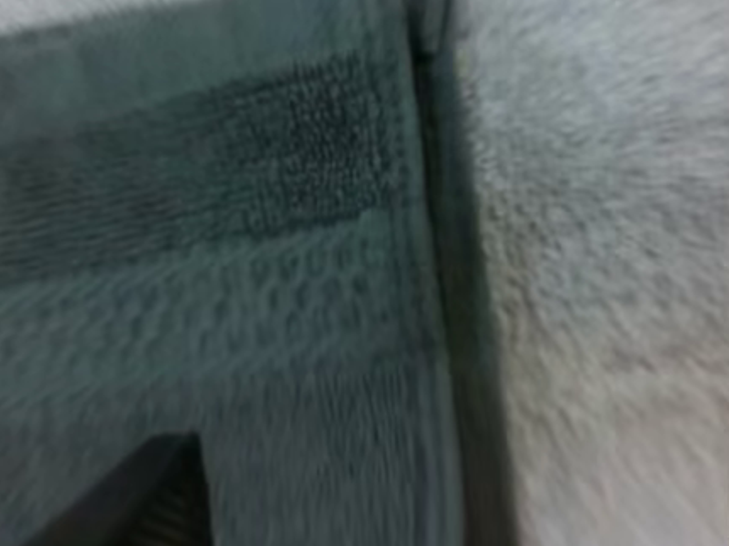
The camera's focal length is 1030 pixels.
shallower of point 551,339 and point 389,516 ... point 389,516
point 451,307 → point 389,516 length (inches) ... 1.5
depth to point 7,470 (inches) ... 6.7
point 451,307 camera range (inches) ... 6.8
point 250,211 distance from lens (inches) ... 6.9
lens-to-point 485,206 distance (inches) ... 7.0
